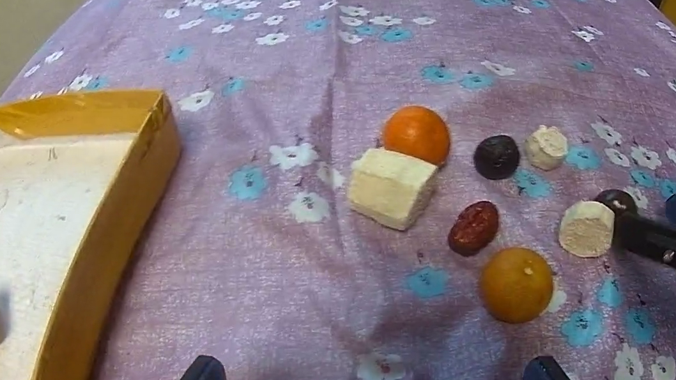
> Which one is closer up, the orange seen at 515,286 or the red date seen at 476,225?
the orange
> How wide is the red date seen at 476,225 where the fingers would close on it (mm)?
19 millimeters
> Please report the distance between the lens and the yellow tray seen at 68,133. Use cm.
21 centimeters
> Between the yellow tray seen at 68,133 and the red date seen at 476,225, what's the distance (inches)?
11 inches
